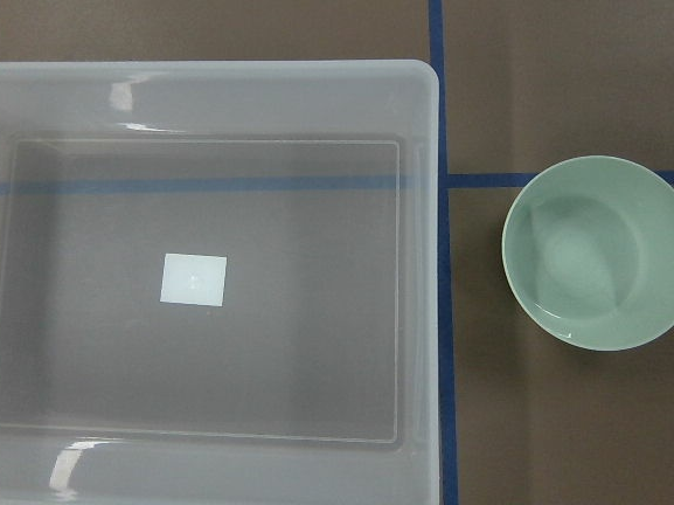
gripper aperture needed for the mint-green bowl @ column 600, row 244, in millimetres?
120 millimetres
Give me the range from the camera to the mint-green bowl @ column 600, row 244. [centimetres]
37.3 centimetres
